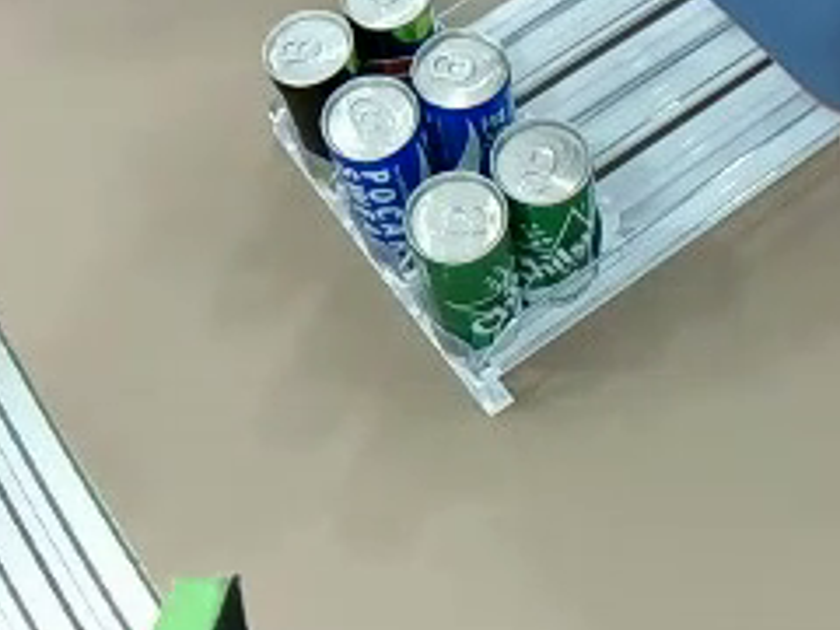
A grasp on the green can at (463, 225) requires a jaw opening of about 47 mm.
The z-distance from the camera to the rack at (694, 127) is 793 mm.
Between the rack at (694, 127) and the green can at (463, 225), the distance is 229 mm.
